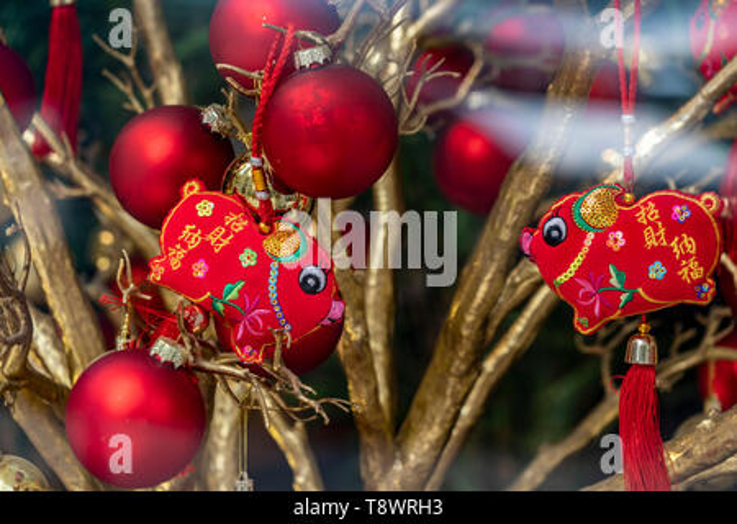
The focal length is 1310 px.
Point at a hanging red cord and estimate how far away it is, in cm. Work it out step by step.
Position in the image: (259, 125)
Edge pixels: (261, 230), (289, 27)
Span in the image = sqrt((289 - 261)^2 + (230 - 27)^2) = 205 px
Real span: about 8.2 cm
Distance = focal length * real span / span in the image = 1310 * 8.2 / 205 = 52.4 cm
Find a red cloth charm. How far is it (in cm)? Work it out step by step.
Position in the image: (626, 252)
Edge pixels: (531, 259), (719, 244)
Span in the image = sqrt((719 - 531)^2 + (259 - 244)^2) = 189 px
Real span: about 8.0 cm
Distance = focal length * real span / span in the image = 1310 * 8.0 / 189 = 55.4 cm
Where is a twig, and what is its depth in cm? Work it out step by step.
Position in the image: (493, 375)
Edge pixels: (426, 488), (547, 287)
Span in the image = sqrt((547 - 426)^2 + (488 - 287)^2) = 235 px
Real span: about 12.7 cm
Distance = focal length * real span / span in the image = 1310 * 12.7 / 235 = 70.8 cm
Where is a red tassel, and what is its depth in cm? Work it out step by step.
Position in the image: (642, 431)
Edge pixels: (636, 364), (647, 490)
Span in the image = sqrt((647 - 636)^2 + (490 - 364)^2) = 126 px
Real span: about 5.5 cm
Distance = focal length * real span / span in the image = 1310 * 5.5 / 126 = 57.2 cm
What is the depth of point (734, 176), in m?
0.635
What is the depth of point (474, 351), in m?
0.681
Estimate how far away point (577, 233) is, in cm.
55.1
